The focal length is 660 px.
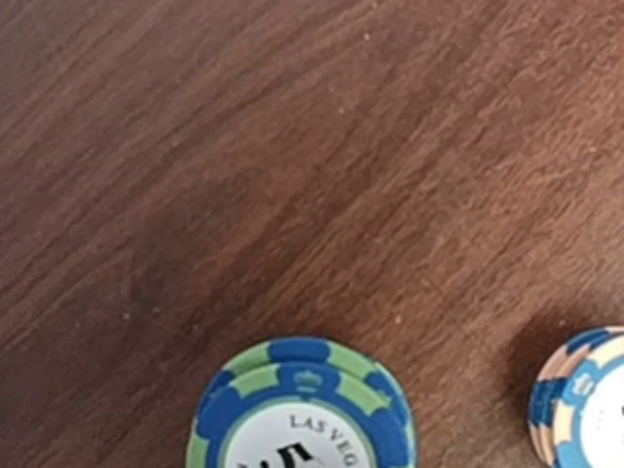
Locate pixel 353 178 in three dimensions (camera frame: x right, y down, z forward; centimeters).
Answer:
(1.0, -1.3, 15.9)

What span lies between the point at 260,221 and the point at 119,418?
6.3 cm

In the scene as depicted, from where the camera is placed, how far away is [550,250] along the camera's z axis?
15.0 centimetres

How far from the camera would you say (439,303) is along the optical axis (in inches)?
6.01

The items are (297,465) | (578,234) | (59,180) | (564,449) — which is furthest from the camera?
(59,180)

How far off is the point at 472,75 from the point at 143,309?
0.334 ft

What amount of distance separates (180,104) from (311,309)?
63 millimetres

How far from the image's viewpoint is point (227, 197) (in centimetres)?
16.3

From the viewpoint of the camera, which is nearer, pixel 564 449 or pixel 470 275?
pixel 564 449

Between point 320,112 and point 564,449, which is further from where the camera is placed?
point 320,112

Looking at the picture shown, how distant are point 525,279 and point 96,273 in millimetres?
108

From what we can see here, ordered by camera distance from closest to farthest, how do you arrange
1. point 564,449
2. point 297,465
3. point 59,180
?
1. point 297,465
2. point 564,449
3. point 59,180

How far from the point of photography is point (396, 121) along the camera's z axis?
15.9 cm

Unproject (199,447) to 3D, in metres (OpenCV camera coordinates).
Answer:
(-0.020, 0.038, 0.111)

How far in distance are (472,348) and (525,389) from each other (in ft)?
0.054

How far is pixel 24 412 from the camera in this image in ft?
0.538

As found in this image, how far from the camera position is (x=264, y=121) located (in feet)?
0.537

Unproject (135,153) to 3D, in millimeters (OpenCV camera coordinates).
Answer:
(-46, -21, 168)

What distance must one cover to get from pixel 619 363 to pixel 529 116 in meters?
0.064

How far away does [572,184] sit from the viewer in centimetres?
15.1

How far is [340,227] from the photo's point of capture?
0.158m

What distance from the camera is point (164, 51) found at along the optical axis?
0.170m

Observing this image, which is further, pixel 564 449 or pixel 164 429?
pixel 164 429
